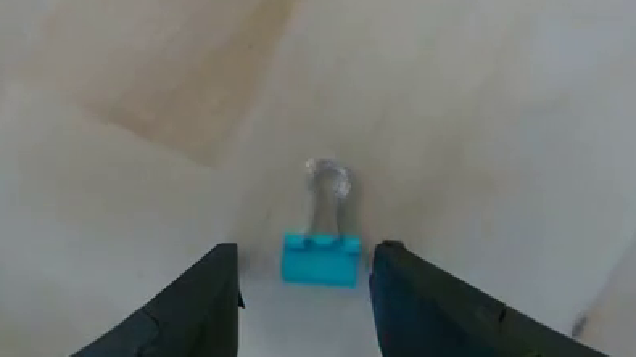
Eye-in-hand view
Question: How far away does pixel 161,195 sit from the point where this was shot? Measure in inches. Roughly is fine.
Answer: Roughly 4 in

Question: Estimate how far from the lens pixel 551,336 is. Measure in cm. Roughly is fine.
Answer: Roughly 7 cm

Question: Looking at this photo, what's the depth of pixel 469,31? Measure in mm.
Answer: Roughly 102 mm

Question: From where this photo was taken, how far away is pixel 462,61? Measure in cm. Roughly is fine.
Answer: Roughly 10 cm

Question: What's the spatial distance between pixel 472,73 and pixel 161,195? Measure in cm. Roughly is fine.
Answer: Roughly 7 cm

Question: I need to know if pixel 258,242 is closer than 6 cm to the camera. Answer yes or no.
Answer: No

